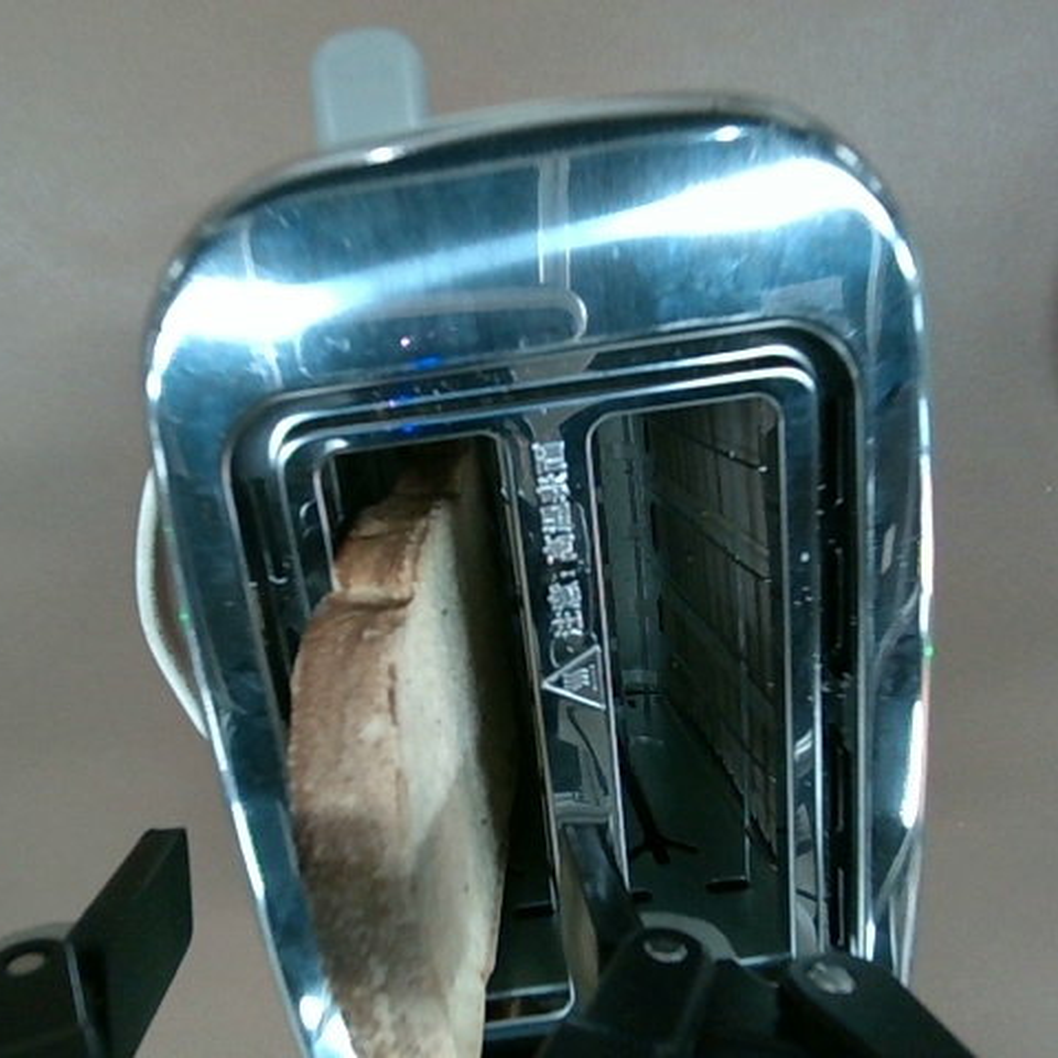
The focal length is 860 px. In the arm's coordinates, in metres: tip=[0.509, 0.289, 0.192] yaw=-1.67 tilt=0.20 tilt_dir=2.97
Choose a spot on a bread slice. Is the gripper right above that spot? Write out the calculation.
Bread slice: pixel (402, 774)
Spot straight below the gripper: (376, 861)
Error right in the picture ≈ 0.007 m
Error up in the picture ≈ 0.033 m
Picture right, in the arm's axes = (cos(yaw), sin(yaw)) = (cos(-1.67), sin(-1.67)) = (-0.099, -0.995)
Picture up, in the arm's axes = (-sin(yaw), cos(yaw)) = (0.995, -0.099)
Move = error right * picture right + error up * picture up = 0.007 * (-0.099, -0.995) + 0.033 * (0.995, -0.099) = (0.032, -0.010) m
Goal = tip + move = (0.509, 0.289) + (0.032, -0.010) = (0.541, 0.279) m
Length of the move = sqrt(0.032^2 + (-0.010)^2) = 0.034 m
Lined up (within 0.02 m)? 0.034 >= 0.02, so no
